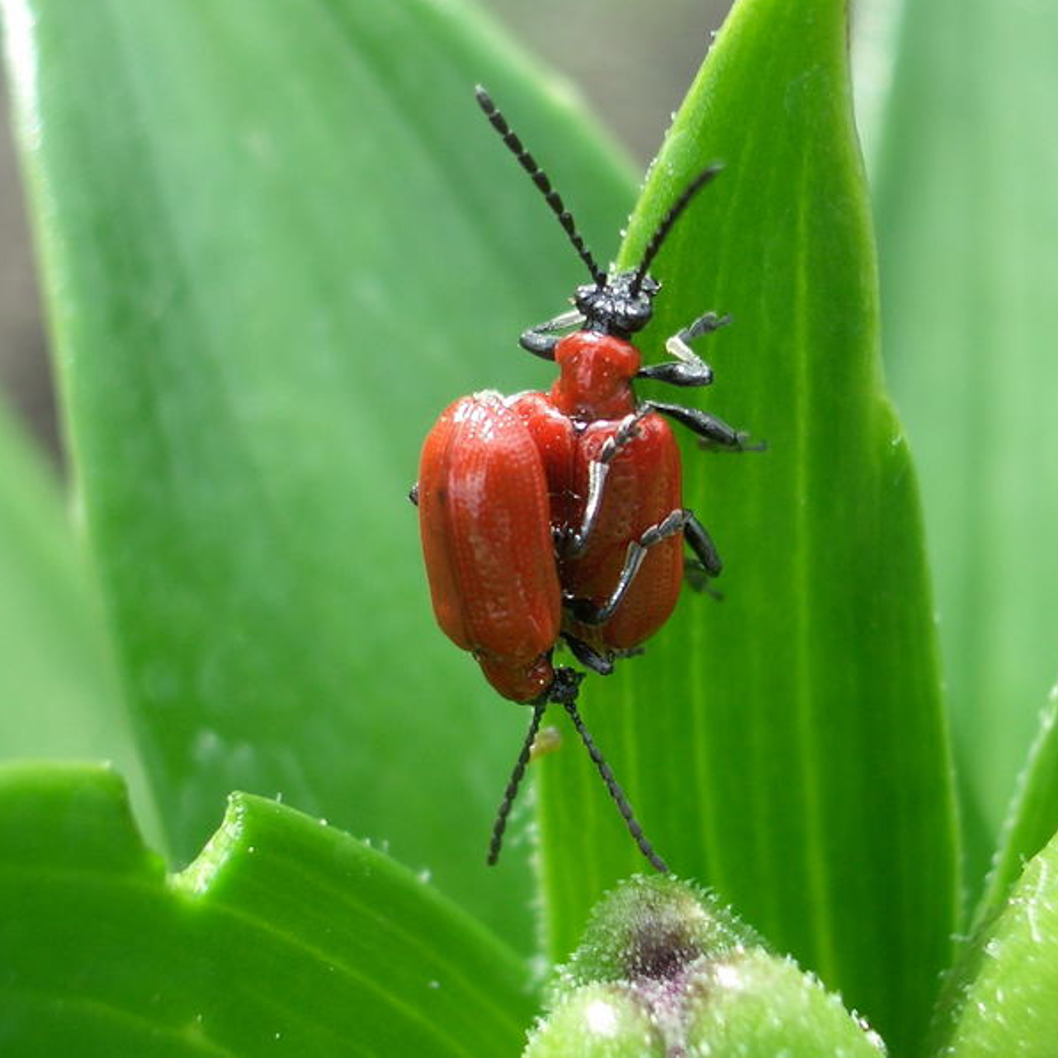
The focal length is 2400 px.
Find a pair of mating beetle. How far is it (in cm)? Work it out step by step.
Location: (567, 497)
Edges: (493, 858), (700, 172)
Size in the image = √((700 − 493)² + (858 − 172)²) = 717 px
True size ≈ 1.4 cm
Depth = focal length × true size / size in the image = 2400 × 1.4 / 717 = 4.7 cm
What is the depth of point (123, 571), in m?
0.047
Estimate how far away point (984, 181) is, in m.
0.060
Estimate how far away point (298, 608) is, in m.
0.049
